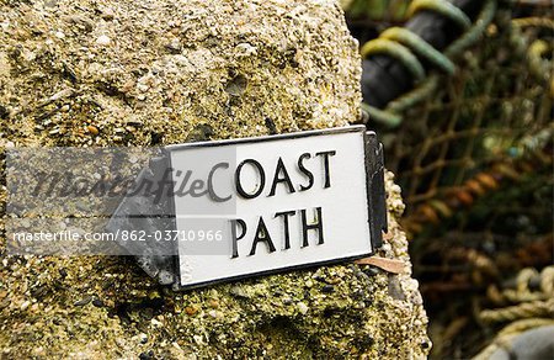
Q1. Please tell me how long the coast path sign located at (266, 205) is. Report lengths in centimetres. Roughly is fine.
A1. 27

